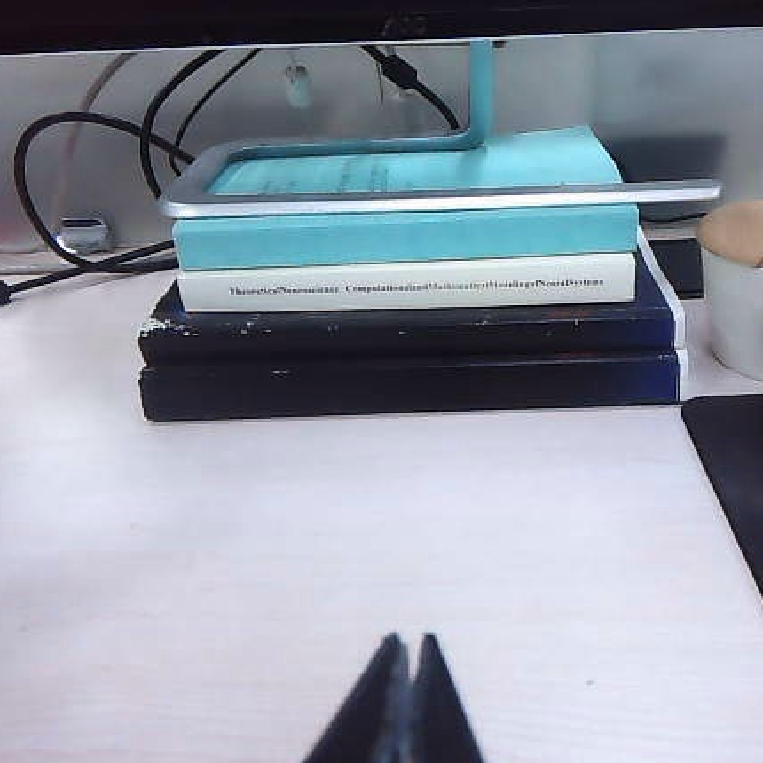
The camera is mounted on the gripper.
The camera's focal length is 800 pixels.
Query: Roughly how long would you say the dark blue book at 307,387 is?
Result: 28.8 cm
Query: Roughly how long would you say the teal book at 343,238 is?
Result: 25.1 cm
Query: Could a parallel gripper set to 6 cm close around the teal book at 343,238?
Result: yep
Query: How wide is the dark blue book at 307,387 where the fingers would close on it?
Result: 3.0 cm
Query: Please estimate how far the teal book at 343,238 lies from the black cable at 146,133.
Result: 25.6 cm
